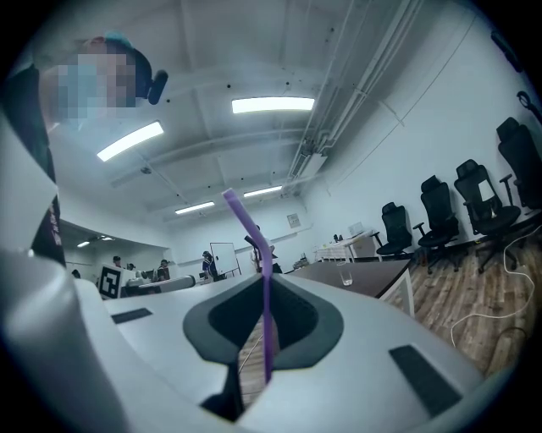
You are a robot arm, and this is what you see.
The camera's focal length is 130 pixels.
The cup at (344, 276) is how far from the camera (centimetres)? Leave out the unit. 67.3
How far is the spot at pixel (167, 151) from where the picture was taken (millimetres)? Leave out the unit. 2125
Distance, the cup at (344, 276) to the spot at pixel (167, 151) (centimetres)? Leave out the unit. 346.0
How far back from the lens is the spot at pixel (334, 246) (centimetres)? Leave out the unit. 229.9
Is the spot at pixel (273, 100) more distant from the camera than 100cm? yes
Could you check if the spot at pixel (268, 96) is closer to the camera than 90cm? no
